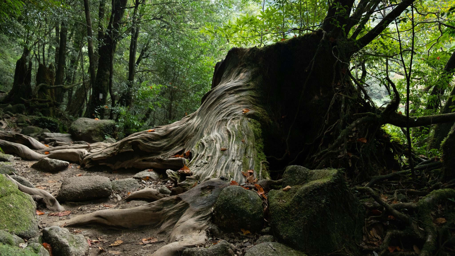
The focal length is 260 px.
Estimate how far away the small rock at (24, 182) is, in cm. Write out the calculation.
Edge pixels: (11, 175), (35, 187)
True size ≈ 39.5 cm
Apparent size = sqrt((35 - 11)^2 + (187 - 175)^2) = 27 px
Distance = focal length * true size / apparent size = 260 * 39.5 / 27 = 380.4 cm
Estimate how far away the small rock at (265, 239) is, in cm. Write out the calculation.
Edge pixels: (255, 241), (274, 238)
True size ≈ 18.9 cm
Apparent size = sqrt((274 - 255)^2 + (241 - 238)^2) = 19 px
Distance = focal length * true size / apparent size = 260 * 18.9 / 19 = 258.6 cm
